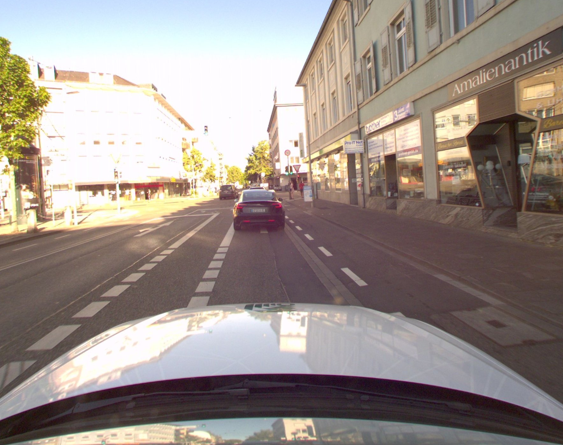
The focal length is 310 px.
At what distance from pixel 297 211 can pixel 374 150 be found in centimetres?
566

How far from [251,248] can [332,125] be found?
14495 mm

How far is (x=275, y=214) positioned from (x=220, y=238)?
6.51 ft

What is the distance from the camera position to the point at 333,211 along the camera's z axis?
48.5 ft

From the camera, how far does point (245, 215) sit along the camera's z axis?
1024cm

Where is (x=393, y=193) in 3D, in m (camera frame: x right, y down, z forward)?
(4.55, -1.15, 12.75)

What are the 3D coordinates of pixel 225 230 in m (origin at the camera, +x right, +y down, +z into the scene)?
(-2.03, 0.29, 11.30)

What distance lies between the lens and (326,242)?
8.30m

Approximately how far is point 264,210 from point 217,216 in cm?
742

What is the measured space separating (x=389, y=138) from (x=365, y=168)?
116 inches

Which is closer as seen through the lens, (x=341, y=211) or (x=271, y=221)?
(x=271, y=221)

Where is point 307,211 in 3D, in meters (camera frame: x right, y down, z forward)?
(1.38, -0.59, 16.34)

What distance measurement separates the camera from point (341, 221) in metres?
11.3

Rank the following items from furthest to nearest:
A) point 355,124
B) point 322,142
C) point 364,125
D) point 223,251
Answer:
point 322,142
point 355,124
point 364,125
point 223,251

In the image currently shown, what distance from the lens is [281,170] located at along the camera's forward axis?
57579 mm

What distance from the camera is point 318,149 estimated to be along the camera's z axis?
24.2 meters

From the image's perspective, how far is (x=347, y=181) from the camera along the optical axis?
1759 centimetres

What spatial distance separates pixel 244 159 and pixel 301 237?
172 feet

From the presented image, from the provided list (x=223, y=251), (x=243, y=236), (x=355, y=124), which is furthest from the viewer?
(x=355, y=124)

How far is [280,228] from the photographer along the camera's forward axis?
35.1 feet

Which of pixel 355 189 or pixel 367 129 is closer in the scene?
pixel 367 129

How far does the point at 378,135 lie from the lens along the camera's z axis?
13093 mm

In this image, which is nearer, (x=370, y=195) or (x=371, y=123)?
(x=371, y=123)
